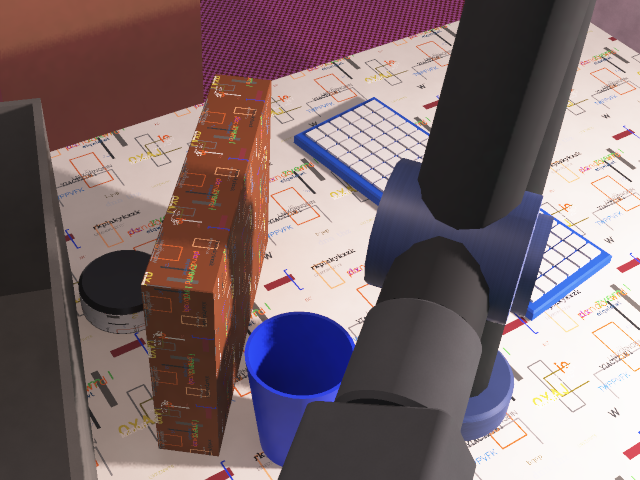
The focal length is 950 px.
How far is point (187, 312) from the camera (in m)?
0.682
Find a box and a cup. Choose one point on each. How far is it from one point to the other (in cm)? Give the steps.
Box: at (209, 266), depth ≈ 68.3 cm
Cup: at (293, 369), depth ≈ 80.9 cm
Difference in the image plane ≈ 10.7 cm
Depth difference = 80.9 - 68.3 = 12.6 cm
Straight-line distance = sqrt(difference in the image plane^2 + depth difference^2) = sqrt(10.7^2 + 12.6^2) = 16.5 cm
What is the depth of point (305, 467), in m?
0.456
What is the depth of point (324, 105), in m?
1.178
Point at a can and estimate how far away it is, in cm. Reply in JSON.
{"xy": [114, 291], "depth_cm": 88.6}
